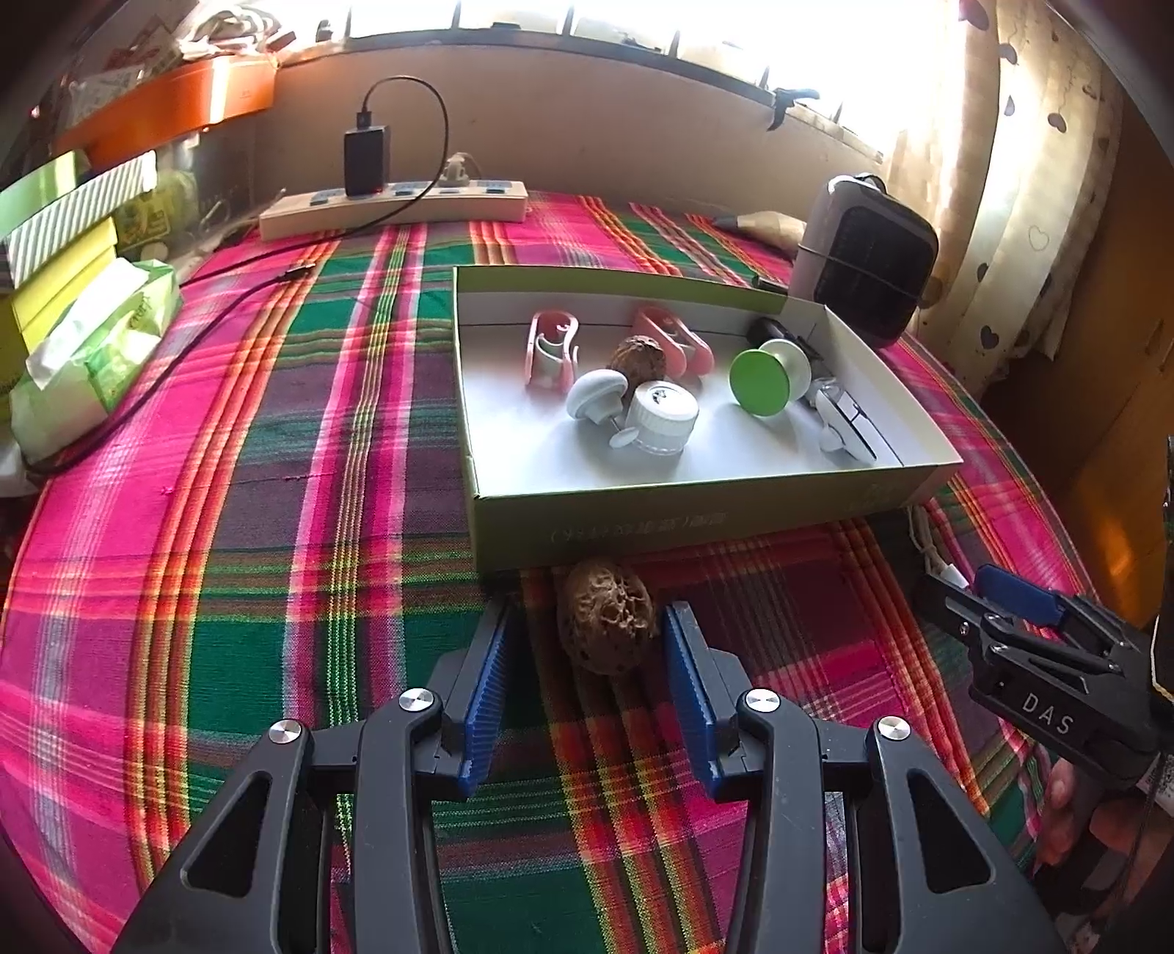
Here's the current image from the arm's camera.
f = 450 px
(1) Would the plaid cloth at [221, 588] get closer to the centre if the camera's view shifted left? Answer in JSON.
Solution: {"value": "yes"}
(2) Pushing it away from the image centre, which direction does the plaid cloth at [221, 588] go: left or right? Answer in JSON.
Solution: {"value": "left"}
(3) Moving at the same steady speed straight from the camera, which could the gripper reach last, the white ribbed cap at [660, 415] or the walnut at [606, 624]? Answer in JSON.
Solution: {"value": "the white ribbed cap"}
